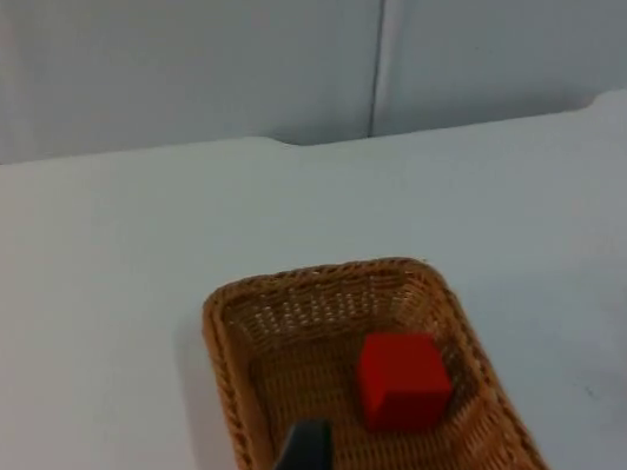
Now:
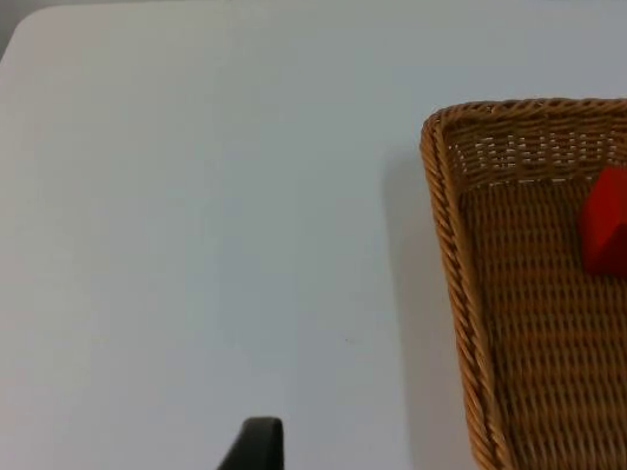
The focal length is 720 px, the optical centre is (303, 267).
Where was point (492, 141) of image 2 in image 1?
[270, 310]
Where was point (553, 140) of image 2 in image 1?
[323, 302]
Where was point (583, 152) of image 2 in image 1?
[352, 308]
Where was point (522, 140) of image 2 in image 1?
[297, 306]
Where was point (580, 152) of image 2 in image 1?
[349, 309]
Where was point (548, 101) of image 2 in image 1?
[313, 269]
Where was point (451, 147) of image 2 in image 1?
[234, 323]
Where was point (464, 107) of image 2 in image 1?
[239, 285]
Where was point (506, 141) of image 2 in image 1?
[282, 309]
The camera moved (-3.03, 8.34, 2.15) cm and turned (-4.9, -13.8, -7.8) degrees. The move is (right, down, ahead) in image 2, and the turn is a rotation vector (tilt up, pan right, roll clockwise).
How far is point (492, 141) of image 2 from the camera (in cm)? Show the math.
Same point in image 1: (270, 310)
Lens distortion: small
Corrected for the turn = (270, 310) rotated by (4.9, 13.8, 7.8) degrees = (443, 256)
Disparity in y = 256 - 141 = 115 px
Pixels from centre = 256 - 267 = -11 px
Depth = (focal length * move down - pixels from centre * move ahead) / disparity = (720 * 8.34 - (-11) * 2.15) / 115 = (6004.8 - (-23.65)) / 115 = 6028.45 / 115 = 52.4 cm
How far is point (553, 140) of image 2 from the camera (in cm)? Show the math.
Same point in image 1: (323, 302)
Lens distortion: small
Corrected for the turn = (323, 302) rotated by (4.9, 13.8, 7.8) degrees = (500, 255)
Disparity in y = 255 - 140 = 115 px
Pixels from centre = 255 - 267 = -12 px
Depth = (focal length * move down - pixels from centre * move ahead) / disparity = (720 * 8.34 - (-12) * 2.15) / 115 = (6004.8 - (-25.8)) / 115 = 6030.6 / 115 = 52.4 cm
